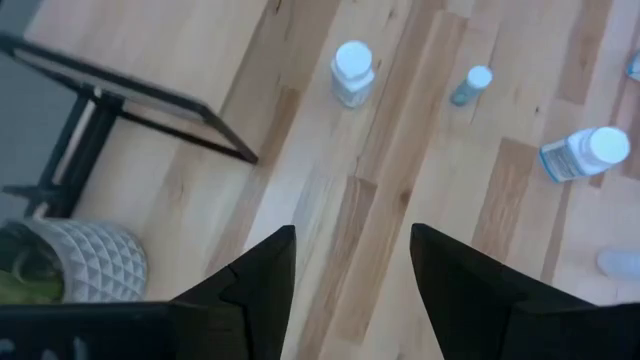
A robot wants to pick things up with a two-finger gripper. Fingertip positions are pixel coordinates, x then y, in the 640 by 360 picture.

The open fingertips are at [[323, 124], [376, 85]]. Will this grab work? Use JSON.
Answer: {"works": false, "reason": "slips"}

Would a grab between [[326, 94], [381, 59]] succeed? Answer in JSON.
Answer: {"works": true}

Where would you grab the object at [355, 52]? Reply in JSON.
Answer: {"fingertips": [[326, 55], [379, 94]]}

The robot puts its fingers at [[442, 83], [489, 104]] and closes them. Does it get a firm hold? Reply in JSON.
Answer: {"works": true}

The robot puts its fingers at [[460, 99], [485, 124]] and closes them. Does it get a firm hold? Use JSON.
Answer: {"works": false, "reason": "finger_hits_object"}

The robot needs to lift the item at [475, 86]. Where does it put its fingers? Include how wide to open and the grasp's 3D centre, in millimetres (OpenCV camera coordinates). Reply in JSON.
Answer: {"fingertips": [[454, 75], [483, 100]], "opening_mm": 47, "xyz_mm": [178, -116, 393]}

